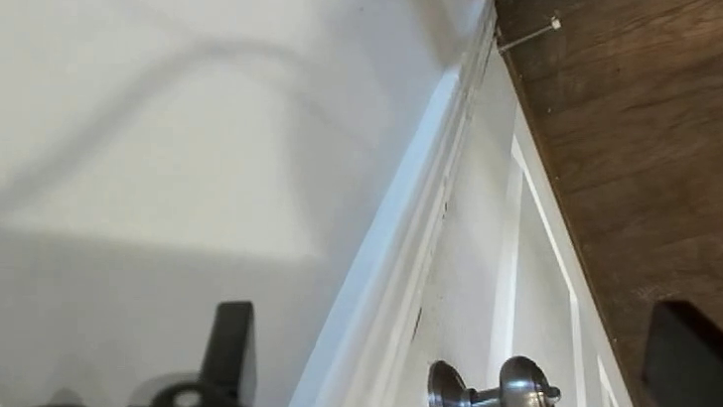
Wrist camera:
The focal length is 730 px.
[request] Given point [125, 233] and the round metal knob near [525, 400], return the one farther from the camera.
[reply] the round metal knob near [525, 400]
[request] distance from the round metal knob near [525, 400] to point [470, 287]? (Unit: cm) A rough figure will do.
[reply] 19 cm
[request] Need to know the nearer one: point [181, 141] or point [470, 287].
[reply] point [181, 141]
